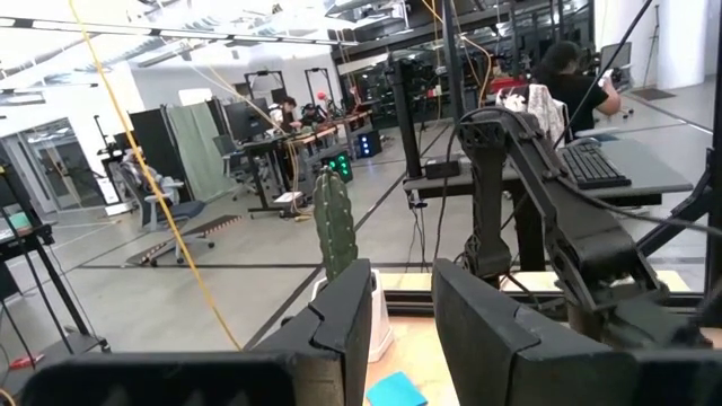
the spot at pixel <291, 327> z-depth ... 6.4 cm.
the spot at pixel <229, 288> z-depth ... 286.4 cm.
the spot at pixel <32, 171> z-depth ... 467.3 cm.
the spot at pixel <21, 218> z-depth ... 190.7 cm.
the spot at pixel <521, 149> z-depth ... 47.5 cm.
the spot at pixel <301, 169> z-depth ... 489.3 cm.
